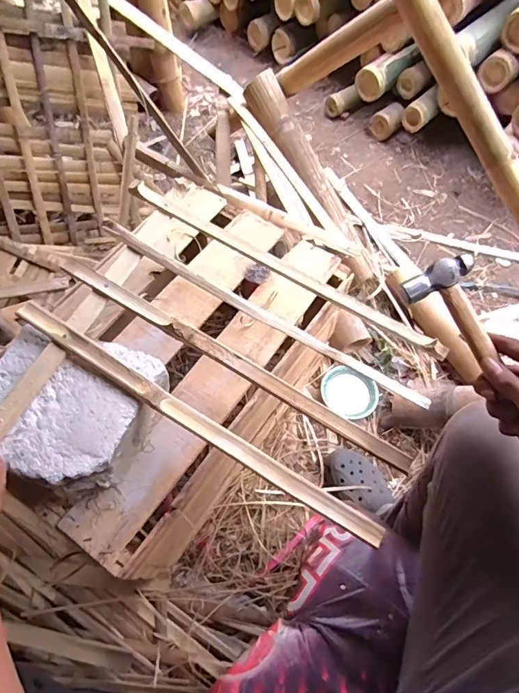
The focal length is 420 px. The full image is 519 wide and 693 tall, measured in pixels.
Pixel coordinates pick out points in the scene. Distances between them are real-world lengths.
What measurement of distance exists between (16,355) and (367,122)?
1.35 m

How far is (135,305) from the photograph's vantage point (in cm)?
56.8

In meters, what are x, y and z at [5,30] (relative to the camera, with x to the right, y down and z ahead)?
(-0.506, -0.626, 0.888)

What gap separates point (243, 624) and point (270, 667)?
0.23 meters

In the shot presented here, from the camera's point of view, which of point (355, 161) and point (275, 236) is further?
point (355, 161)

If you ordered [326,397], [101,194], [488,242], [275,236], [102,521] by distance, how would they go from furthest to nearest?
[488,242]
[101,194]
[326,397]
[275,236]
[102,521]

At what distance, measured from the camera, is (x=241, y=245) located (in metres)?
0.63

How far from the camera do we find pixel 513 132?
3.548ft

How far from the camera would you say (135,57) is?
127.5 cm

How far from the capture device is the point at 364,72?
1.33 metres

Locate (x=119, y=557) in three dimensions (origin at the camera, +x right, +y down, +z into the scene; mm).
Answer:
(-175, 265, 516)

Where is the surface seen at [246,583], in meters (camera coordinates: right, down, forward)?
(-0.024, 0.452, 0.775)

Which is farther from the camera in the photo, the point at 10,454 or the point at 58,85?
the point at 58,85

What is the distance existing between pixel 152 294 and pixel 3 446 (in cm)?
32.2

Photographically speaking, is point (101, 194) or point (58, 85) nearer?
point (58, 85)

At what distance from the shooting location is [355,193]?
1.32 m

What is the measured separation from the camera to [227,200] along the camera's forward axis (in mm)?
806

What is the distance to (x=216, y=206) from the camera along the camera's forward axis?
0.80 metres

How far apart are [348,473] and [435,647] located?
425mm

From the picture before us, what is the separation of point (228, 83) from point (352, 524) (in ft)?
3.35

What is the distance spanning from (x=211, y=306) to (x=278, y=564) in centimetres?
50.7

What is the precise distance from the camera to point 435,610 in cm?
45.3

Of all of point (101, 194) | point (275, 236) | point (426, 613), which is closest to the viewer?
point (426, 613)
